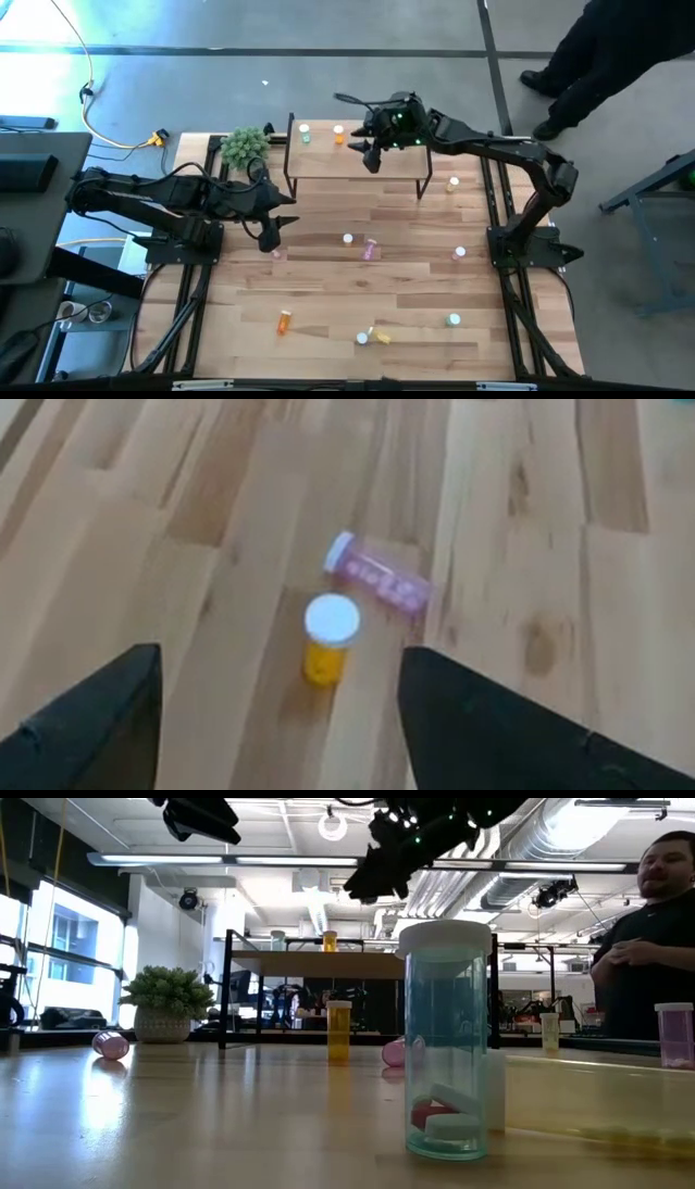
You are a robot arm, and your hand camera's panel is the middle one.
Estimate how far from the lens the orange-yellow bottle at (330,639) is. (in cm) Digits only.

33.3

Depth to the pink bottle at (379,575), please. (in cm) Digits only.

41.6

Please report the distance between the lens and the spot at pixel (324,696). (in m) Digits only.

0.383

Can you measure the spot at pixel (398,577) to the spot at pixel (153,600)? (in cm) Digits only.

15.0

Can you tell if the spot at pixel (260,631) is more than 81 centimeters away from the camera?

No

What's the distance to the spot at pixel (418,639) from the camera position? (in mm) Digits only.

410

